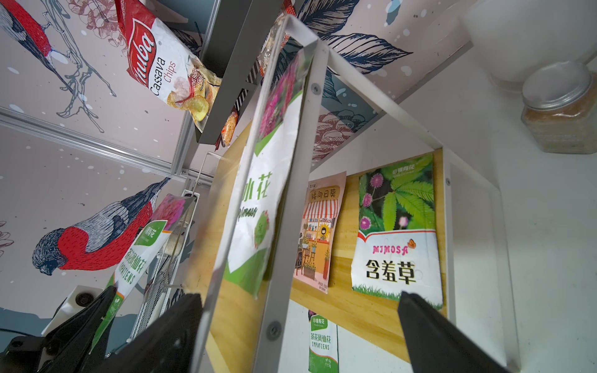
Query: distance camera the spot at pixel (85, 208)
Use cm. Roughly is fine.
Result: about 66 centimeters
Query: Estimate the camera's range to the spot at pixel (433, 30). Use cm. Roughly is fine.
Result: about 43 centimeters
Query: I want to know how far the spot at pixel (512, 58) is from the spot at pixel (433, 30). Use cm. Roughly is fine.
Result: about 22 centimeters
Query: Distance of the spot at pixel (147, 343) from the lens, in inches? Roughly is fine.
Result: about 3 inches
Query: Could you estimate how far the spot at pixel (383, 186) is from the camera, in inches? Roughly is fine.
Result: about 10 inches
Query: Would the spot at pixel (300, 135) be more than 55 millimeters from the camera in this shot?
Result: yes
